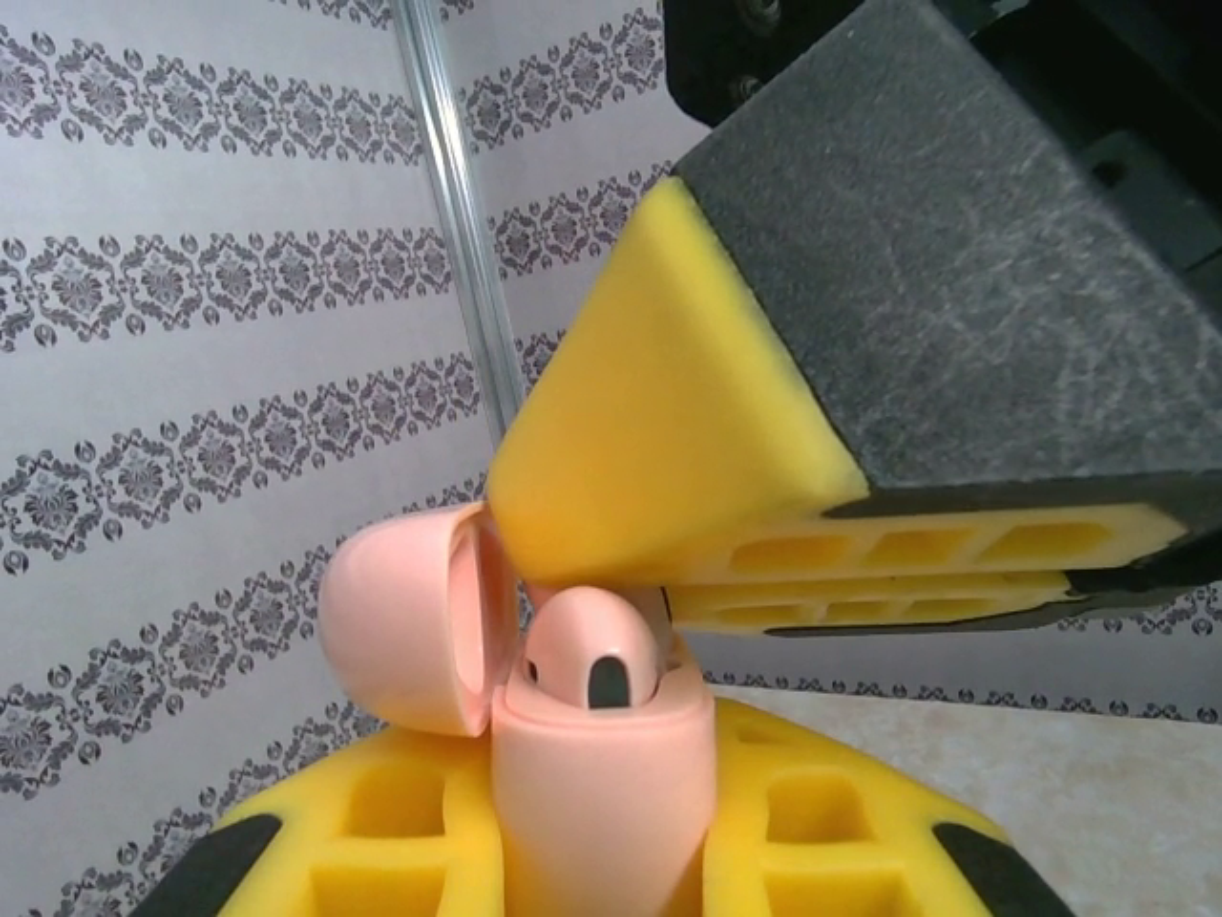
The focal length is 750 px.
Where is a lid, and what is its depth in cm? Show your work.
Pixel: (396, 623)
Opposite edges: (419, 512), (419, 730)
Apparent span = 730 - 512 = 218 px
Physical span: about 2.1 cm
Distance from the camera = focal length * physical span / apparent span = 750 * 2.1 / 218 = 7.2 cm
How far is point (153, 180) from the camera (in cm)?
55.5
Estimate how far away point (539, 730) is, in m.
0.061
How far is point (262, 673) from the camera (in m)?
0.598
